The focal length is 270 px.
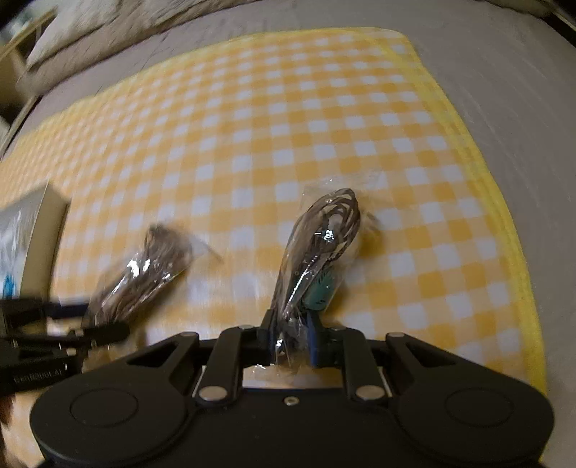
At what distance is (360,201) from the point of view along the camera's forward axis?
0.213 m

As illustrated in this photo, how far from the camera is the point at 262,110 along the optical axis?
269 millimetres

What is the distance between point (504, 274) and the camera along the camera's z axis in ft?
0.556

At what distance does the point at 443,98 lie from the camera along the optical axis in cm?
25.1

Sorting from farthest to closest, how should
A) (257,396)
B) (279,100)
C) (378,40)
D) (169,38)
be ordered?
(169,38)
(378,40)
(279,100)
(257,396)

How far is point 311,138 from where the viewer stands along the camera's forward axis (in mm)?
245

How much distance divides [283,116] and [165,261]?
18.9 centimetres

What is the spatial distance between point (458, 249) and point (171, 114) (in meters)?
0.360

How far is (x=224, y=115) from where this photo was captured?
274mm

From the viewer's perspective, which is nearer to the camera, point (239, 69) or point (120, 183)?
point (120, 183)

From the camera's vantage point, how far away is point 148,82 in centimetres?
34.5

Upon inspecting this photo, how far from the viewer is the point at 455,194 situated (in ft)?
0.664

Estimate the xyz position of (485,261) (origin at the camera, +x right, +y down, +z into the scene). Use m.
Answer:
(0.154, 0.009, 0.176)

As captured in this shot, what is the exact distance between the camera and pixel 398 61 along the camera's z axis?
28.4cm

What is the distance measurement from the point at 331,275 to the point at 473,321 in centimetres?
12.0

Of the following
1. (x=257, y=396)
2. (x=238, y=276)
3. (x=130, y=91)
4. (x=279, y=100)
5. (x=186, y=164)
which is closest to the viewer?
(x=257, y=396)

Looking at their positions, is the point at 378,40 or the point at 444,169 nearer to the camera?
the point at 444,169

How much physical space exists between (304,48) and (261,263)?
33.0cm

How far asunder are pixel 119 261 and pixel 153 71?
1.239 feet

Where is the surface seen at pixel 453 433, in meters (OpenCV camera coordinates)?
(0.032, 0.037, 0.037)

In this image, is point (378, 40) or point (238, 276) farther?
point (378, 40)

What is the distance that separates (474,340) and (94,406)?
214 millimetres

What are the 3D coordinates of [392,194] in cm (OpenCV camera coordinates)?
(8.2, -4.6, 21.1)
